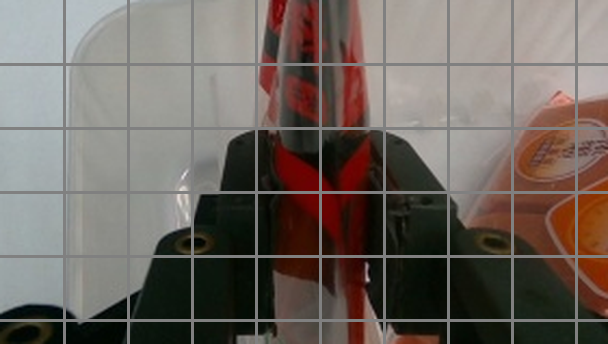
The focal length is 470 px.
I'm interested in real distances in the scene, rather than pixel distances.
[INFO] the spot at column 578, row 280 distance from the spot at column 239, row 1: 13.2 centimetres.
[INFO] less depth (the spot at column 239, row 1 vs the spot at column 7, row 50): The spot at column 239, row 1.
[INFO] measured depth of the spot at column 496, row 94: 23.4 centimetres.
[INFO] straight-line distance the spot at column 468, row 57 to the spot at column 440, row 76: 1.4 centimetres.
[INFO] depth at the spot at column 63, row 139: 21.8 centimetres.
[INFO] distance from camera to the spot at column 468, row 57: 20.5 centimetres.
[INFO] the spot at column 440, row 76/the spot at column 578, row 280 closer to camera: The spot at column 578, row 280.
